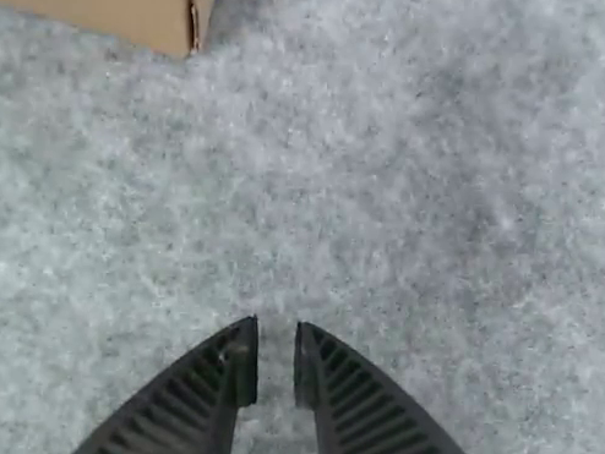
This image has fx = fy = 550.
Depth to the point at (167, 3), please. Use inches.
4.9
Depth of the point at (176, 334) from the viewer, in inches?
5.3
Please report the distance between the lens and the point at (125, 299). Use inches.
5.3
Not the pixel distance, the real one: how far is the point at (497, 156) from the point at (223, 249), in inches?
3.1
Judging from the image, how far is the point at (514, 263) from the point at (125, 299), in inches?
4.0
